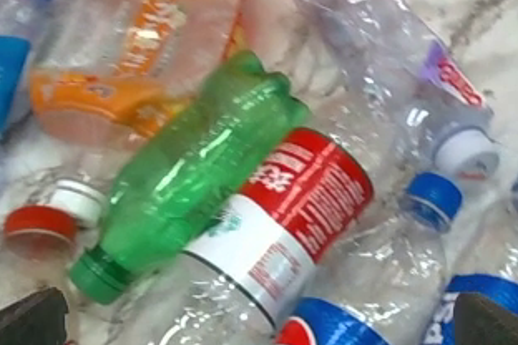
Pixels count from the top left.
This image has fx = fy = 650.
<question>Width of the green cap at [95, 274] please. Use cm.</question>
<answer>2.9 centimeters</answer>
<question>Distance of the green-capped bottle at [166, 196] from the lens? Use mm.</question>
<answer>343 millimeters</answer>
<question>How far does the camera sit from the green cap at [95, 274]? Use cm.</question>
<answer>34.8 centimeters</answer>
